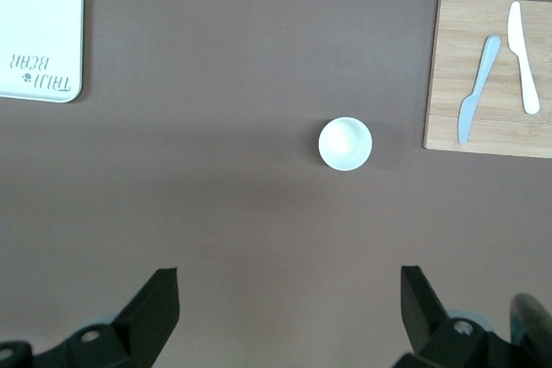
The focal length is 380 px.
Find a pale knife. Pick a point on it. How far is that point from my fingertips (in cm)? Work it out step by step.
Where the fingertips would meet: at (289, 272), depth ≈ 16.4 cm
Pale knife: at (514, 23), depth ≈ 58.3 cm
Forward = object depth − fingertip depth = 58.3 − 16.4 = 41.9 cm
Right of the fingertips ≈ 32.2 cm
Down from the fingertips ≈ -23.3 cm
Distance = √(forward² + right² + down²) = √(41.9² + 32.2² + (-23.3)²) = 57.8 cm
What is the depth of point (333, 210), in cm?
63.5
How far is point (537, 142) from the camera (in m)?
0.603
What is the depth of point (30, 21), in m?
0.605
